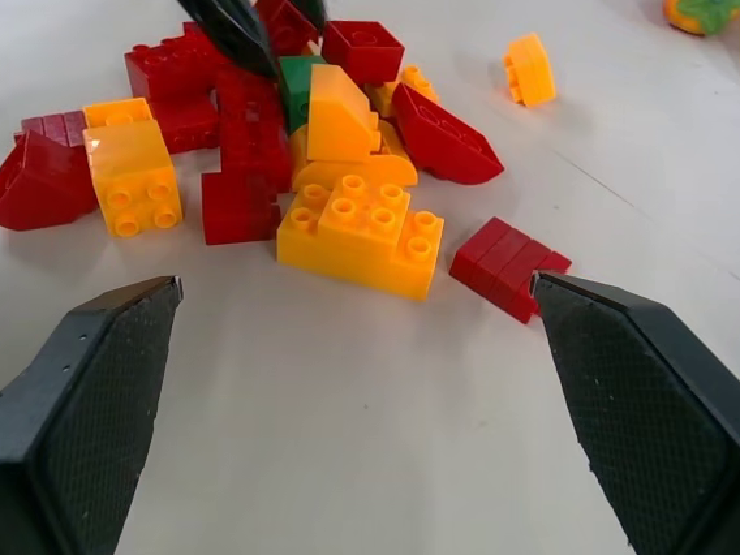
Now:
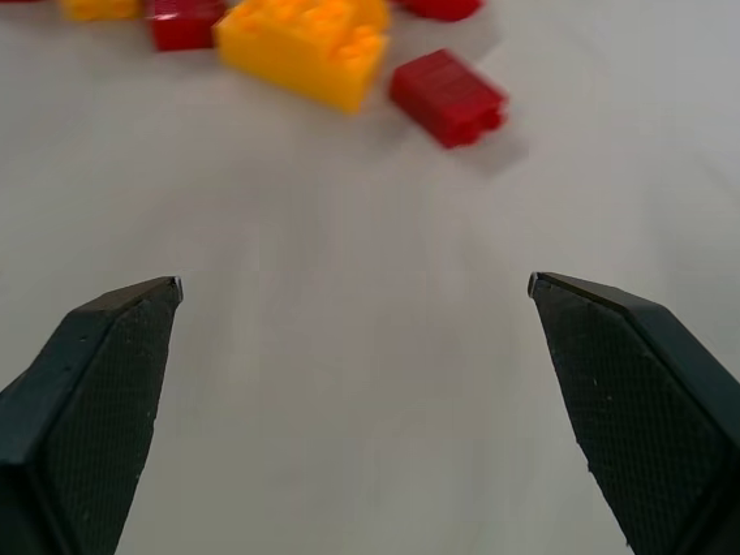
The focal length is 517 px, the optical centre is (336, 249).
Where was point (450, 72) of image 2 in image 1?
[512, 242]
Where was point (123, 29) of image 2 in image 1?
[166, 238]
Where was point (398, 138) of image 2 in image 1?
[469, 316]
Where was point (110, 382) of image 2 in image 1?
on the gripper
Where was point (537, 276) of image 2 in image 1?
on the gripper
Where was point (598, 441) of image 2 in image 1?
on the gripper
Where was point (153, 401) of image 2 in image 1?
on the gripper
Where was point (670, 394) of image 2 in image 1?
on the gripper
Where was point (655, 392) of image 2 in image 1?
on the gripper
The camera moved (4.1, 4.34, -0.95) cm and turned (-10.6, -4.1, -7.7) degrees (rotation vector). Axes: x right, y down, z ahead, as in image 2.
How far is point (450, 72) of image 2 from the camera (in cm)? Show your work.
In image 1: (512, 242)
Lens distortion: small
Without the rotation = (512, 242) rotated by (10.6, 4.1, 7.7) degrees = (563, 171)
Parallax in x = 563 − 450 = 113 px
Pixels from centre = 563 − 336 = 227 px
Depth = (focal length × move right − pixels from centre × move ahead) ÷ parallax = (517 × 4.1 − 227 × (-0.95)) ÷ 113 = (2119.7 − (-215.65)) ÷ 113 = 2335.35 ÷ 113 = 20.7 cm
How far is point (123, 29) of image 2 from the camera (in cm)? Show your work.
In image 1: (166, 238)
Lens distortion: small
Without the rotation = (166, 238) rotated by (10.6, 4.1, 7.7) degrees = (212, 122)
Parallax in y = 122 − 29 = 93 px
Pixels from centre = 122 − 249 = -127 px
Depth = (focal length × move down − pixels from centre × move ahead) ÷ parallax = (517 × 4.34 − (-127) × (-0.95)) ÷ 93 = (2243.78 − 120.65) ÷ 93 = 2123.13 ÷ 93 = 22.8 cm
